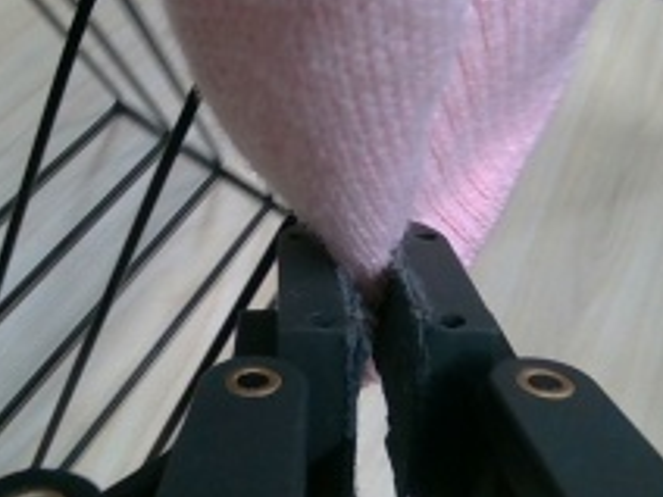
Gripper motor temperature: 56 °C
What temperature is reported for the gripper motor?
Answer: The reported gripper motor temperature is 56 °C.
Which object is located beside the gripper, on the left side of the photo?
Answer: A black wire rack or basket is located to the left of the gripper.
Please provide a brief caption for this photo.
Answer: Pink ribbed fabric in black gripper jaws
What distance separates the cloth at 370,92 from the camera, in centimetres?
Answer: 8.0
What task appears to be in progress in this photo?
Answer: The gripper appears to be handling a pink knitted fabric item, possibly to pick it up or move it.
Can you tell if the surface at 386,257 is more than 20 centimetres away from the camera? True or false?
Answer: false
